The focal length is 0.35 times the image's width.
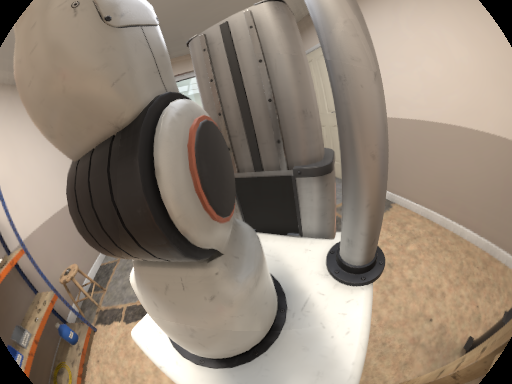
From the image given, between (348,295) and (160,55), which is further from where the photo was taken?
(348,295)

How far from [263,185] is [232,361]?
0.252 m

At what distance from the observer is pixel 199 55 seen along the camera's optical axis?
23.0cm

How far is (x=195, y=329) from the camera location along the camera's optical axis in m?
0.112

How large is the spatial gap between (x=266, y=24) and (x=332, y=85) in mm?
152

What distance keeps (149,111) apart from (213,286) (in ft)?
0.389

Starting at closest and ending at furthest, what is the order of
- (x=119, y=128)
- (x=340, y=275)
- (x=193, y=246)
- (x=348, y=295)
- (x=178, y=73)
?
(x=119, y=128), (x=193, y=246), (x=348, y=295), (x=340, y=275), (x=178, y=73)

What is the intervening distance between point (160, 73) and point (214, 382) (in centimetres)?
26.5

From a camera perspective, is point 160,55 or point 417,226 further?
point 417,226

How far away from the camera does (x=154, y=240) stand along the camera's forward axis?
0.240 feet

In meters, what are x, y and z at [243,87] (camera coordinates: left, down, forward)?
(0.018, -0.153, 0.229)

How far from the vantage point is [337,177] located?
2.603 metres

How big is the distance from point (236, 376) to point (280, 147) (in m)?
0.289

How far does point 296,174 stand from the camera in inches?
9.91

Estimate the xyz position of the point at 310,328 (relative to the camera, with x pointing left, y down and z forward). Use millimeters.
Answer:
(-59, 148, 146)

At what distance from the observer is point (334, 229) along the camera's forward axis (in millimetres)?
312

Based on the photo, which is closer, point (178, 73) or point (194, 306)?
point (194, 306)

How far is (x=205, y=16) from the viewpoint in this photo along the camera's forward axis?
1.322 m

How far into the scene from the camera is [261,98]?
0.751ft

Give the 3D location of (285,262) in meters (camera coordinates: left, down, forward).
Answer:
(-0.045, 0.106, 0.251)

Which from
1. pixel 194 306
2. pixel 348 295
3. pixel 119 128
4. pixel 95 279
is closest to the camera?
pixel 119 128

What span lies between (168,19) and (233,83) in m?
2.212

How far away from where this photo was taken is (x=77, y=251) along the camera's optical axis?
1299 mm
